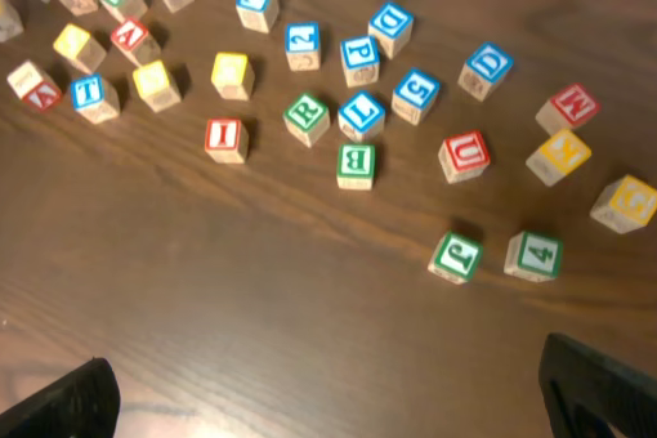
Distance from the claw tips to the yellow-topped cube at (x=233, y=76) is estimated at 34.3 centimeters.
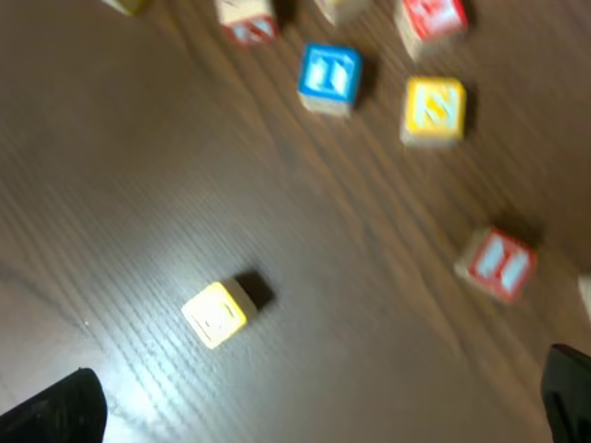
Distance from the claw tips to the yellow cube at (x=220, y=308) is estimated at 16.9 centimeters.
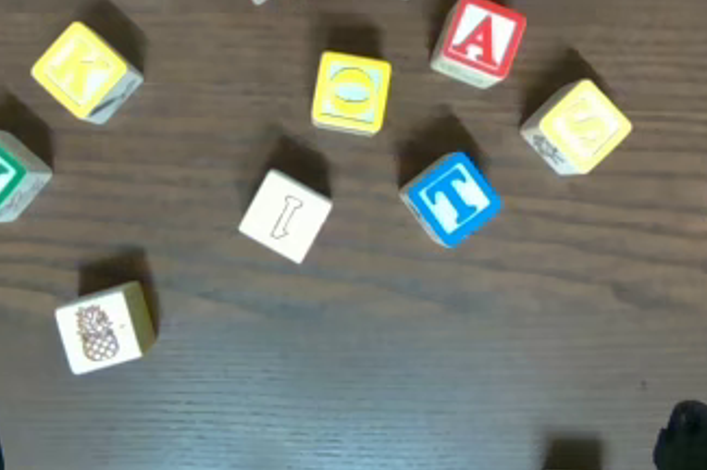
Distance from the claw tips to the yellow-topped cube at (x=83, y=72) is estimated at 23.8 centimeters.
